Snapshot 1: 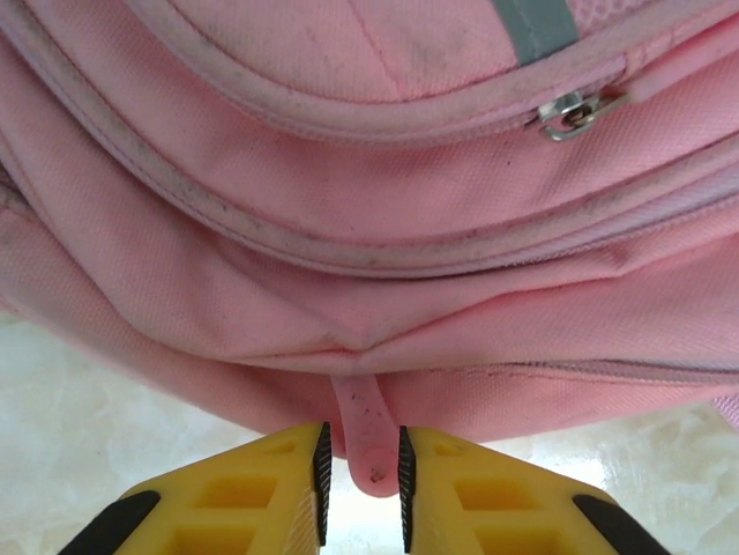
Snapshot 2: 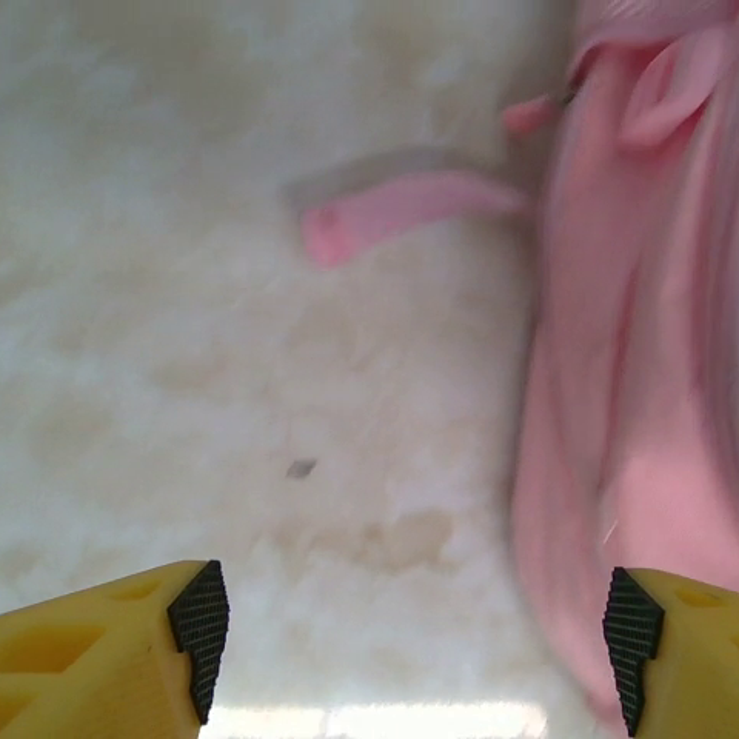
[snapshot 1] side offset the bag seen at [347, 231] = 4 millimeters to the left
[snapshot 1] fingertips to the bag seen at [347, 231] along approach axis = 14 millimeters
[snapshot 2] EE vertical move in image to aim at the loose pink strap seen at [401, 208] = Up
